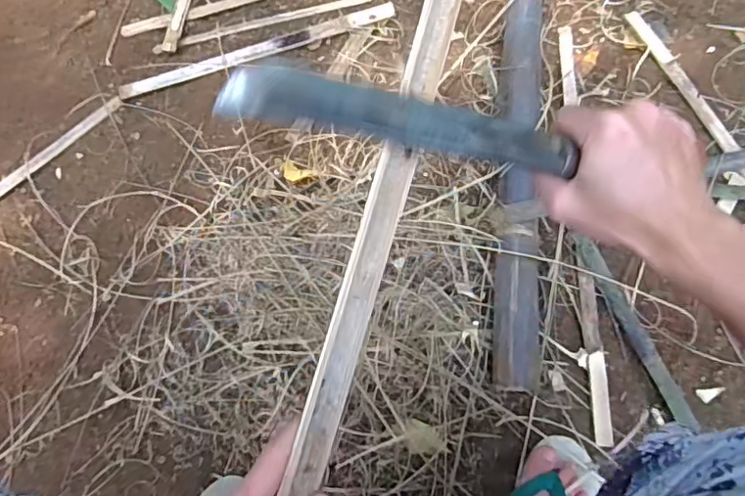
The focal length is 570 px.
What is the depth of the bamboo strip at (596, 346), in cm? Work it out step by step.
Edges: (583, 267), (605, 450)
Actual size ≈ 26.3 cm
Size in the image = sqrt((605 - 583)^2 + (450 - 267)^2) = 184 px
Distance = focal length * actual size / size in the image = 570 * 26.3 / 184 = 81.5 cm
